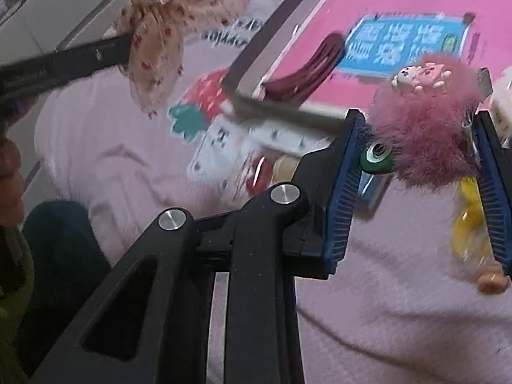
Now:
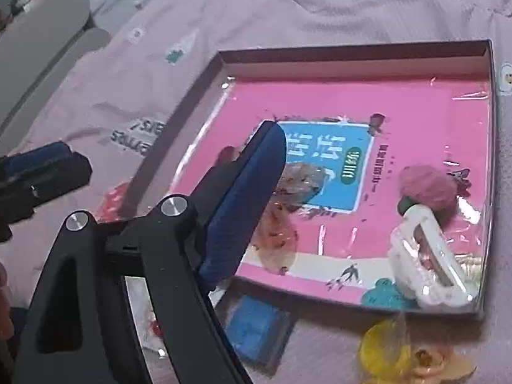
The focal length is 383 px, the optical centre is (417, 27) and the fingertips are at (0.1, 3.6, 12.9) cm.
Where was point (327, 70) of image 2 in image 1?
out of view
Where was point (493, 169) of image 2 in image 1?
out of view
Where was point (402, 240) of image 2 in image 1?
[501, 89]
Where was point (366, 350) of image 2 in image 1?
[468, 180]
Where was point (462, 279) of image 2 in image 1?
out of view
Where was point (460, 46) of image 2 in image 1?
out of view
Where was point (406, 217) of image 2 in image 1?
[503, 74]
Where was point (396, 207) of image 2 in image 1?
[491, 74]
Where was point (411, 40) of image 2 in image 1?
out of view
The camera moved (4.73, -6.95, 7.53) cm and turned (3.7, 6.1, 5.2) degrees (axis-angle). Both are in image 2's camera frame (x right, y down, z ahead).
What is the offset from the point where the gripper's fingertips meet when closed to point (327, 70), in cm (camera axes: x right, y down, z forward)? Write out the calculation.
Match in image 1: out of view, so can't triangulate
Estimated depth ≈ 37.7 cm
Right of the camera ≈ -9.1 cm
Down from the camera ≈ 4.3 cm
From the fingertips = (right, down, depth) - fingertips = (-9.1, 4.3, 37.7) - (0.1, 3.6, 12.9) = (-9.2, 0.7, 24.8) cm
Between the fingers? no
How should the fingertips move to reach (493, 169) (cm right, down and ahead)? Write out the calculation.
Match in image 1: out of view, so can't triangulate
Estimated depth ≈ 22.8 cm
Right of the camera ≈ 4.8 cm
Down from the camera ≈ 9.0 cm
From the fingertips = (right, down, depth) - fingertips = (4.8, 9.0, 22.8) - (0.1, 3.6, 12.9) = (4.7, 5.4, 9.9) cm
Between the fingers? no
